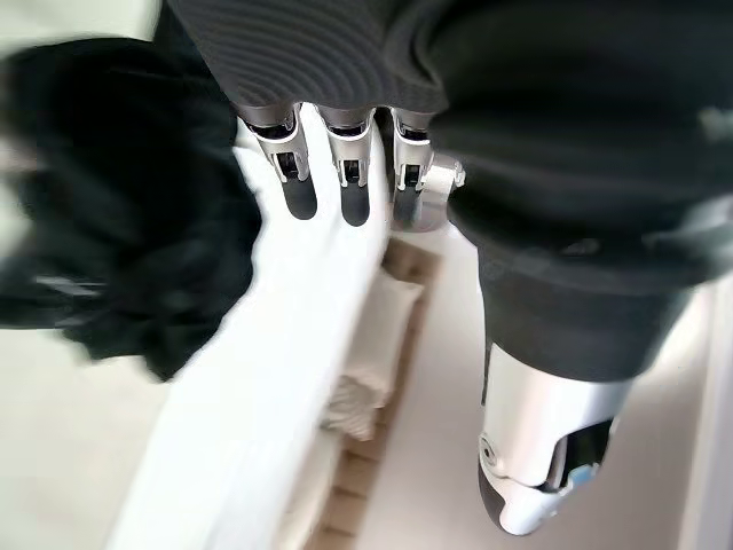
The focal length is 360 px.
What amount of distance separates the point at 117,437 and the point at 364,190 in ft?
1.836

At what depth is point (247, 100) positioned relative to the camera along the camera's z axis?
9.3 centimetres

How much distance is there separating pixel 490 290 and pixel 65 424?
54.7 centimetres

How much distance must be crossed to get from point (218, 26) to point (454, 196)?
0.056 metres

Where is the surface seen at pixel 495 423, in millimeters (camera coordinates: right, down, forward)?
(30, 32, 93)

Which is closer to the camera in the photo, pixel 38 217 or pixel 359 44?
pixel 359 44

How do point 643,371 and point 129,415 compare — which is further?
point 129,415

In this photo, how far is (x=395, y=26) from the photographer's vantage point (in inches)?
2.14

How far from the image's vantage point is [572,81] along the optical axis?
47 mm

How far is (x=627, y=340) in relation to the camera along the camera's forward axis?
6.7 cm

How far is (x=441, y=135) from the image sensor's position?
0.063m

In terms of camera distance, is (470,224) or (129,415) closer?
(470,224)

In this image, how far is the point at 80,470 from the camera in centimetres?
47.3

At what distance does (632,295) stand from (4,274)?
44.7 centimetres

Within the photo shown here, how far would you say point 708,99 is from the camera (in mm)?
43

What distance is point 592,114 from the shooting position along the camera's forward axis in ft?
0.157

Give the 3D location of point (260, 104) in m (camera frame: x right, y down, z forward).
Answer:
(-0.030, -0.050, 0.094)

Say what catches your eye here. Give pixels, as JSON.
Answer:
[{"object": "black garment", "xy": [113, 206]}]
